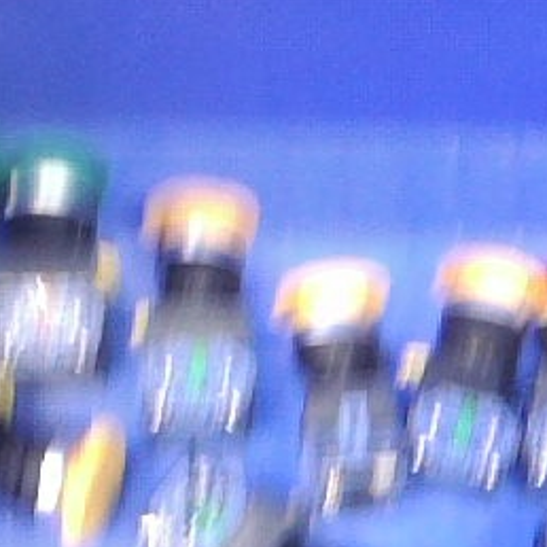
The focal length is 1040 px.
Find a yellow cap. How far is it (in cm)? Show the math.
Location: (325, 293)
Edge pixels: (277, 299), (386, 288)
Size in the image = √((386 − 277)² + (299 − 288)²) = 110 px
Real size ≈ 3.6 cm
Distance from the camera = focal length × real size ÷ size in the image = 1040 × 3.6 ÷ 110 = 34.0 cm
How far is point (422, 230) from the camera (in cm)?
37.2
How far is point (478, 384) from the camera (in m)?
0.324
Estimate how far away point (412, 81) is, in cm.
35.1
